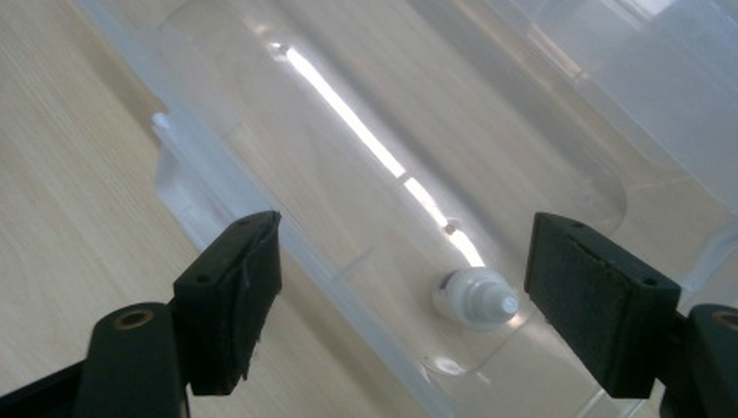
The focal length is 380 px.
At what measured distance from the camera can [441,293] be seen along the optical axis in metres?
0.223

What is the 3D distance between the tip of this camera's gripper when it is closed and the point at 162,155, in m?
0.119

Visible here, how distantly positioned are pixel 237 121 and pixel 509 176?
181 millimetres

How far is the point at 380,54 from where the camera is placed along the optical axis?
258mm

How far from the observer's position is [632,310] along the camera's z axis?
68 mm

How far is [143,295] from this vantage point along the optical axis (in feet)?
0.739

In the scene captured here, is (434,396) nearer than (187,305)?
No

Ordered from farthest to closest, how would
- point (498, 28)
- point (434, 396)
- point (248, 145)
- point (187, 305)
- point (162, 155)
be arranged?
point (498, 28) → point (248, 145) → point (434, 396) → point (162, 155) → point (187, 305)

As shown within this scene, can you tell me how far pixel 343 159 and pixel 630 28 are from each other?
0.227m

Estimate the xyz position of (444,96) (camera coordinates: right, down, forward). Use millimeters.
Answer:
(51, -75, 254)

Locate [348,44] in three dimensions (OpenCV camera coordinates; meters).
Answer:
(-0.013, -0.112, 0.258)

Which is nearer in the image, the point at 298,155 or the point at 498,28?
the point at 298,155

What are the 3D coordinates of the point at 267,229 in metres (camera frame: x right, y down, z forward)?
(-0.024, 0.005, 0.092)

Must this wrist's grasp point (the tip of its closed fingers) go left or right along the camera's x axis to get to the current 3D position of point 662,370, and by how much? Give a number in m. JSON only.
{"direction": "right", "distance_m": 0.046}

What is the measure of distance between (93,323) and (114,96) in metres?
0.143

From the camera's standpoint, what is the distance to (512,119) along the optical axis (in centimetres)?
25.4

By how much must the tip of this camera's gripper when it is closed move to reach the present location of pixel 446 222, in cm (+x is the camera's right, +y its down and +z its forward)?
(4.1, 0.2, 12.8)

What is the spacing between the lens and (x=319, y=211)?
9.38 inches

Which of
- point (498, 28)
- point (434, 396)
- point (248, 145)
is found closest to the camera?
point (434, 396)

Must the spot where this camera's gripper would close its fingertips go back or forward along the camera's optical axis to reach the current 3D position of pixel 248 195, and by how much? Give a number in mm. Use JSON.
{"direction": "forward", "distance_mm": 26}

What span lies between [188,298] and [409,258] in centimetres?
17.9

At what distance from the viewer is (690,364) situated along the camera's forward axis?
2.45 inches

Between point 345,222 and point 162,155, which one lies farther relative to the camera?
point 345,222

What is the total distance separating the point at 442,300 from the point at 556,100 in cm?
15.8

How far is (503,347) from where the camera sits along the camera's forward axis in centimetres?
22.9

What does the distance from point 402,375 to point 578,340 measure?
159mm

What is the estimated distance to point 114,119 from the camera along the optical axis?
24.4cm
